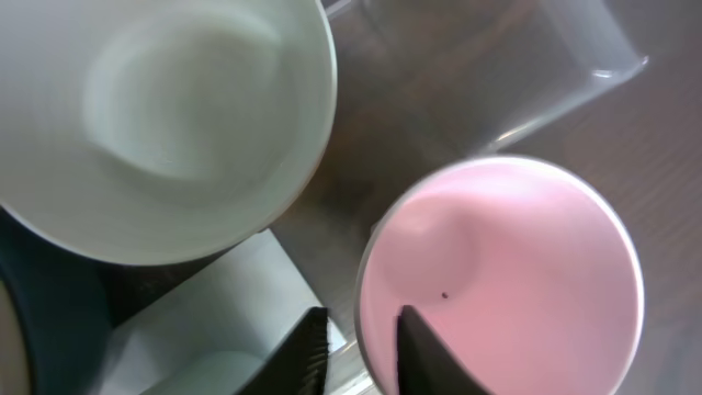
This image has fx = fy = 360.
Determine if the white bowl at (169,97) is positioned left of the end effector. yes
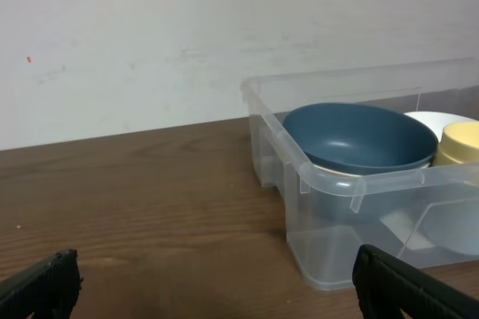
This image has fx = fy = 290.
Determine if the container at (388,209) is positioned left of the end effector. no
